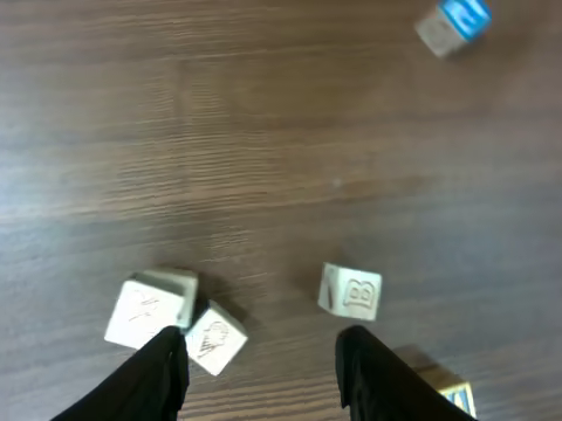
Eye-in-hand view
Determine the left-right offset of the white cube at 351,287 from the fingertips. Answer in a sentence. The lateral move that lines the hand up with the white cube at 351,287 is 5.3 centimetres right.
How far ahead of your fingertips is the white cube at 351,287, counting only the way the gripper faces? Answer in a sentence. The forward distance from the fingertips along the gripper's pointing direction to the white cube at 351,287 is 12.3 centimetres.
